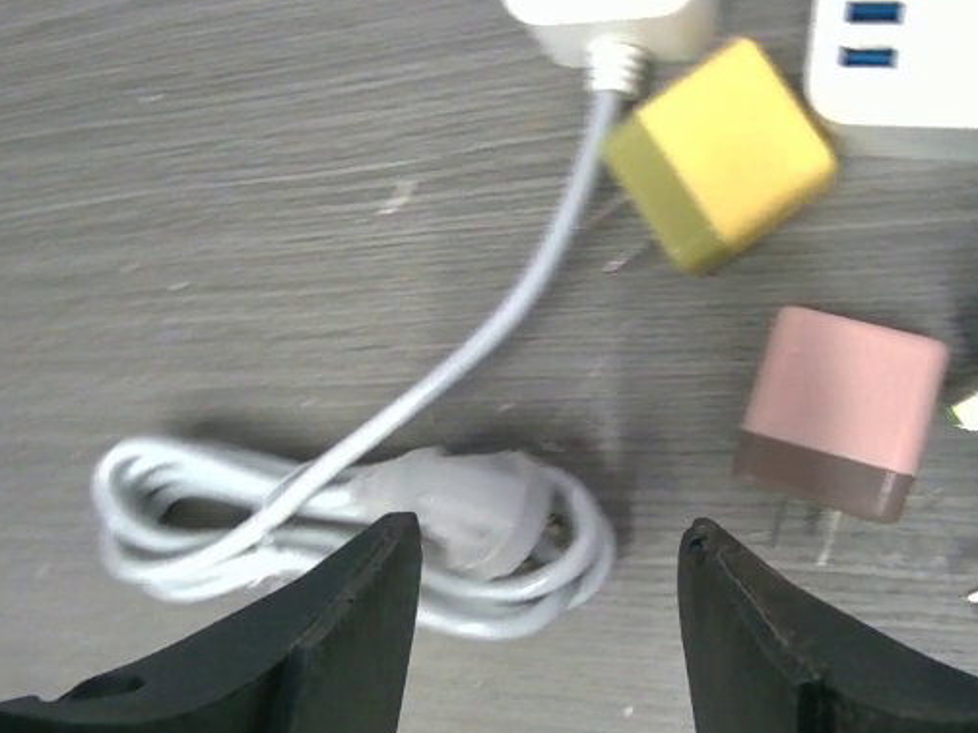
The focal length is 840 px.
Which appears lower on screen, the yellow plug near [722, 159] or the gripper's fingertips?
The gripper's fingertips are lower in the image.
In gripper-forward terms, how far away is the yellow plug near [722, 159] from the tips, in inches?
Approximately 3.7 in.
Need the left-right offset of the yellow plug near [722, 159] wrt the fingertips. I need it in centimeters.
About 4.1 cm right.
